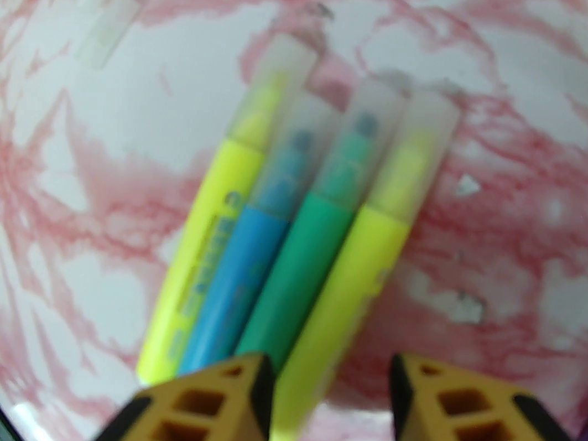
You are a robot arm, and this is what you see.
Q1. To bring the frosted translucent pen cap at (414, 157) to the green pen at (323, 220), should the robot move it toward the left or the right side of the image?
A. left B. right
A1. A

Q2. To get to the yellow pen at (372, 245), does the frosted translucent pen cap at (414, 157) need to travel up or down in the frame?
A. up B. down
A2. B

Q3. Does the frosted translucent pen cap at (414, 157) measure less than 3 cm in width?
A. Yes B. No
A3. A

